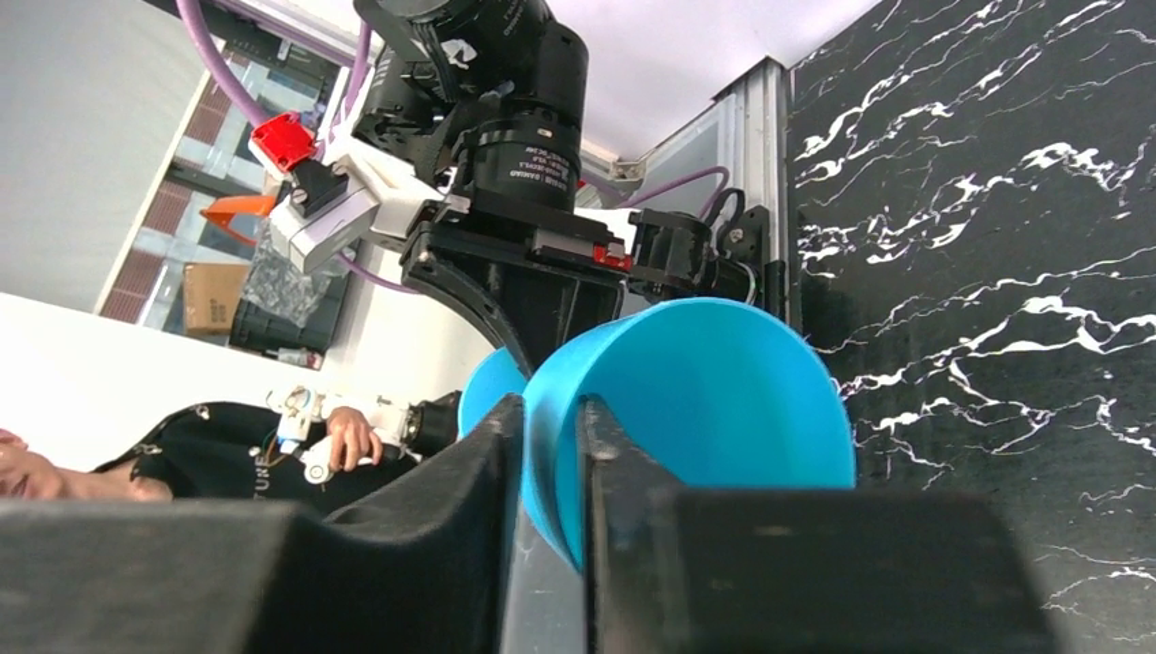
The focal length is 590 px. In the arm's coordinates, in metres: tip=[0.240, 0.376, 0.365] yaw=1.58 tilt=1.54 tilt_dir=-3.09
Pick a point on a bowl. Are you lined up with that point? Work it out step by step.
Bowl: pixel (710, 395)
Where the gripper would land if lowered straight down: (751, 467)
Offset right in the image ≈ 0.002 m
Offset up in the image ≈ 0.020 m
Image right, in the arm's axes = (cos(yaw), sin(yaw)) = (cos(1.58), sin(1.58)) = (-0.009, 1.000)
Image up, in the arm's axes = (-sin(yaw), cos(yaw)) = (-1.000, -0.009)
Move = offset right × image right + offset up × image up = 0.002 × (-0.009, 1.000) + 0.020 × (-1.000, -0.009) = (-0.020, 0.002) m
Goal = tip + move = (0.240, 0.376) + (-0.020, 0.002) = (0.220, 0.378) m
Distance to move = √((-0.020)² + 0.002²) = 0.02010 m
Lined up (within 0.02 m)? 0.02010 ≥ 0.02, so no
